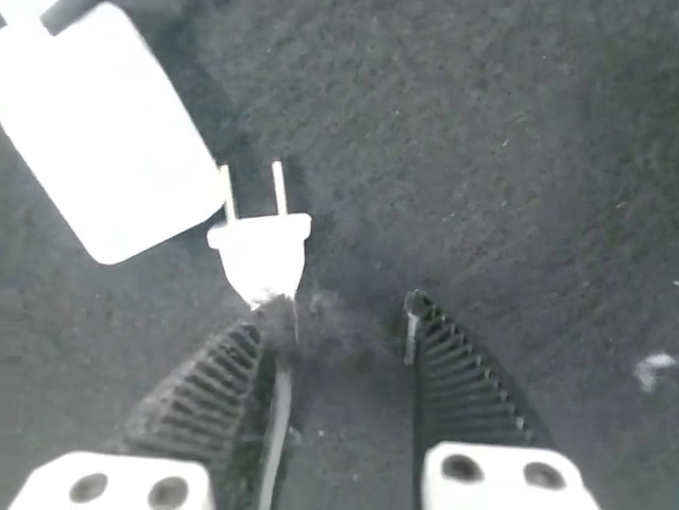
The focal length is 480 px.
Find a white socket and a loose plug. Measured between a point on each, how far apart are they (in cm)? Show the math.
White socket: at (107, 139), depth: about 10.5 cm
Loose plug: at (260, 256), depth: about 12.2 cm
Offset across the image: about 4.0 cm
Depth offset = 12.2 - 10.5 = 1.7 cm
Straight-line distance = sqrt(offset across the image^2 + depth offset^2) = sqrt(4.0^2 + 1.7^2) = 4.3 cm
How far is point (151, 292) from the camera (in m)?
0.133
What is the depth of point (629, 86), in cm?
11.7
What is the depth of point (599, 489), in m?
0.161
